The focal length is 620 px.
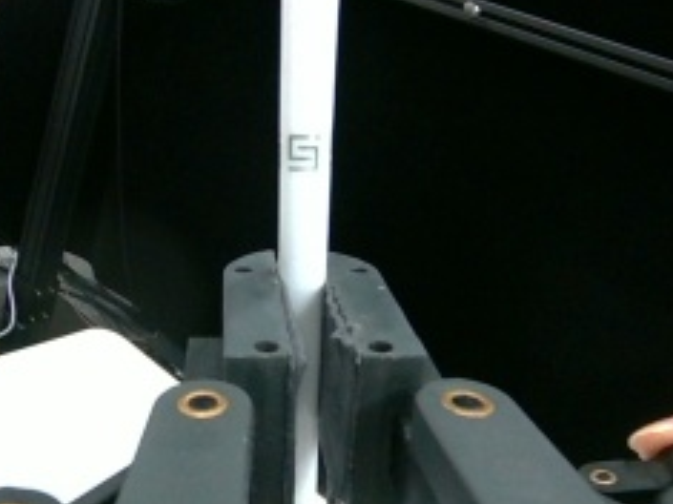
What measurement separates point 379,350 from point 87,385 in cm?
46.7

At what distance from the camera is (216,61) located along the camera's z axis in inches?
48.49

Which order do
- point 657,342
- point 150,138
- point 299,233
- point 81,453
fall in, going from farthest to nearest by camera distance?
1. point 150,138
2. point 657,342
3. point 81,453
4. point 299,233

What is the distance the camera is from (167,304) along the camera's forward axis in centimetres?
140.6

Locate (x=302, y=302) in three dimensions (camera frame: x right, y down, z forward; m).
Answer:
(-0.006, 0.008, 0.098)

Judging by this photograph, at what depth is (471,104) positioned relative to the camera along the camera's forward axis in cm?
105.5

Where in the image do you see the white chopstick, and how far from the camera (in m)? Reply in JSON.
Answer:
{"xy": [307, 133], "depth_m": 0.093}

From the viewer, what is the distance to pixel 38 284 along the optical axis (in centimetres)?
146.3

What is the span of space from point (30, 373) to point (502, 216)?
79.7 cm

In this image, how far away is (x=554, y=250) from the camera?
103.9 cm

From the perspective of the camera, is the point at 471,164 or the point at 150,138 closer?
the point at 471,164

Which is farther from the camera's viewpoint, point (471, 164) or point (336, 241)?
point (336, 241)

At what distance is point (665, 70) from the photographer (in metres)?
0.93

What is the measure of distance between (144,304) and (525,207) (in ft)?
2.86

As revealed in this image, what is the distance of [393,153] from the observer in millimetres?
1121

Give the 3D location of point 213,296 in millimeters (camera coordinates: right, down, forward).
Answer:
(-272, 98, 1343)

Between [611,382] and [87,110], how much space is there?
3.749 ft

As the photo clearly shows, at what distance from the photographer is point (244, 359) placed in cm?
7.8
